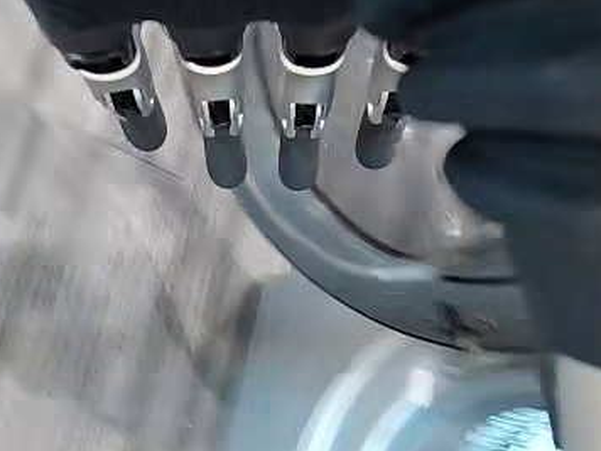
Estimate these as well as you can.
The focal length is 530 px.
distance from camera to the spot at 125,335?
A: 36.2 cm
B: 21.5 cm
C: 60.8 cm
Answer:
C: 60.8 cm
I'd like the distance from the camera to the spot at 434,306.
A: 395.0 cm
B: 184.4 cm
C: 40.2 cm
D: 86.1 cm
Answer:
C: 40.2 cm
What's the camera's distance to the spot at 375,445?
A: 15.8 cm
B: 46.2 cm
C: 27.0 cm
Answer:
B: 46.2 cm
